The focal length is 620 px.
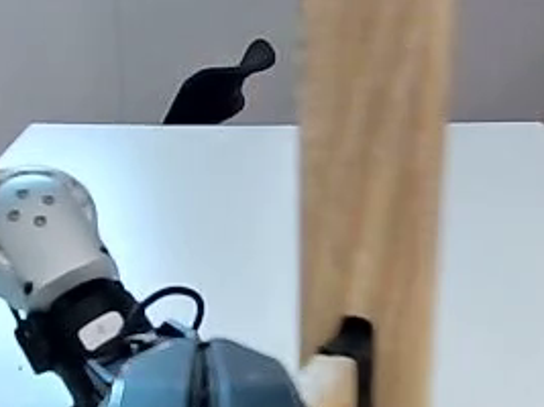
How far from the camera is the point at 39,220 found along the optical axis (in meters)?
0.284

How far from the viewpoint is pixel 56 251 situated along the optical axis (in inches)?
11.01

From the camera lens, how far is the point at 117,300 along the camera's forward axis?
0.282m

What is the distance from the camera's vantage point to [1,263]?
28.1 cm

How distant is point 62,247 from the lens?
281mm

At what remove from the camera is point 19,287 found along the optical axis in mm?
281

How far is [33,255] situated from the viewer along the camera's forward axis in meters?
0.278
